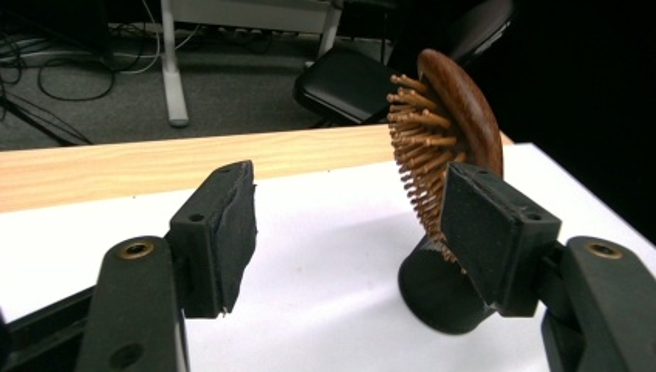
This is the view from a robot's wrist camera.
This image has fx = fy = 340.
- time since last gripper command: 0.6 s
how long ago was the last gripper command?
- the last gripper command was 0.6 s ago.
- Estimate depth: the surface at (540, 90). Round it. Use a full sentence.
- The z-distance from the camera to the surface at (540, 90) is 1.11 metres.
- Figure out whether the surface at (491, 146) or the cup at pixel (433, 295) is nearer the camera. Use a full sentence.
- Between the cup at pixel (433, 295) and the surface at (491, 146), the one that comes first in depth is the surface at (491, 146).
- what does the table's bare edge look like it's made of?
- light wood or wood laminate
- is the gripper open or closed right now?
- open
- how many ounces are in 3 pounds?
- there are 48 ounces in 3 pounds.
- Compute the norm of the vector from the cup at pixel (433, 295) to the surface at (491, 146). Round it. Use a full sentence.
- The cup at pixel (433, 295) and the surface at (491, 146) are 0.17 metres apart.
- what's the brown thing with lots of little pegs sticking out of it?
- it's a hairbrush with a paddle-shaped head.
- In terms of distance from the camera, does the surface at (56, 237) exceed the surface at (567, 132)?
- no
